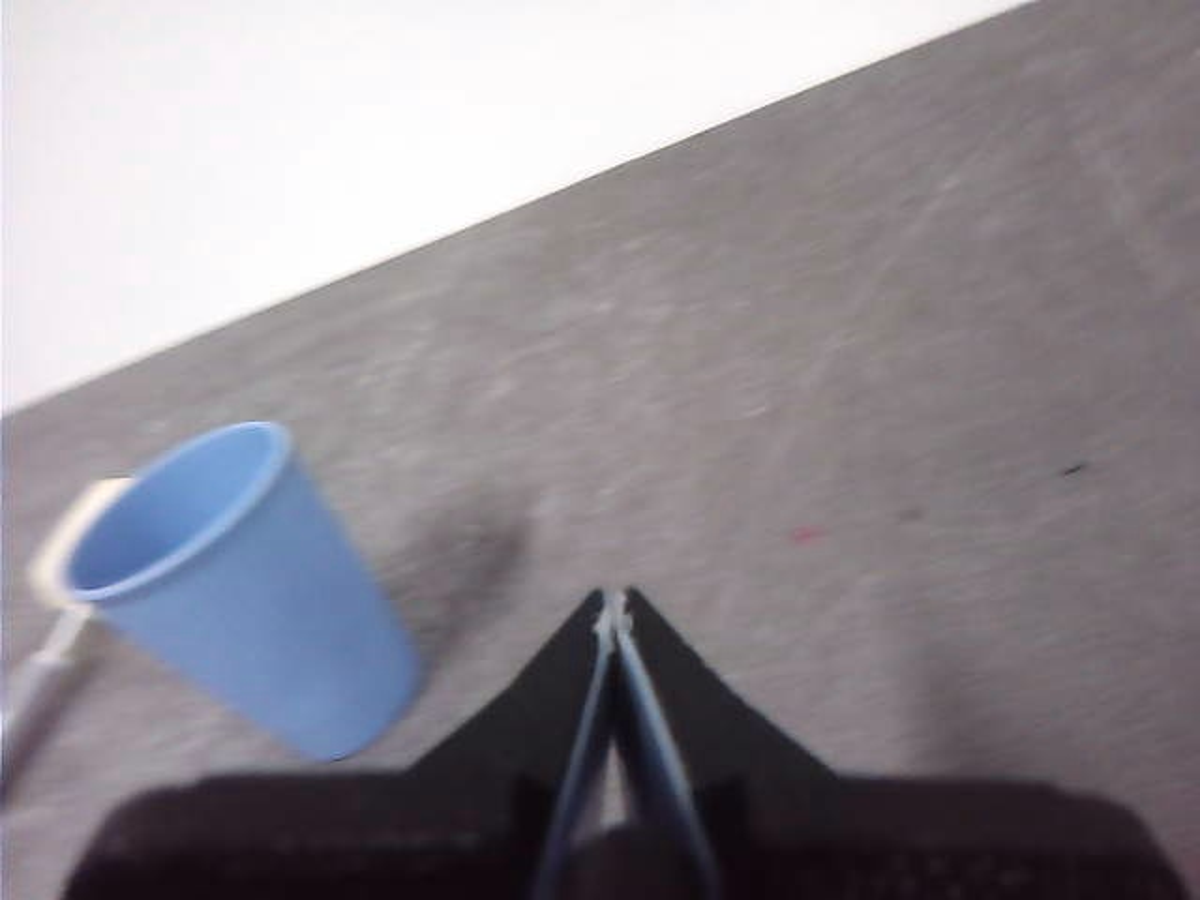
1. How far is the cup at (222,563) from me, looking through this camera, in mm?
roughly 250 mm
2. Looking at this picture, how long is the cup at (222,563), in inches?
roughly 5.0 in
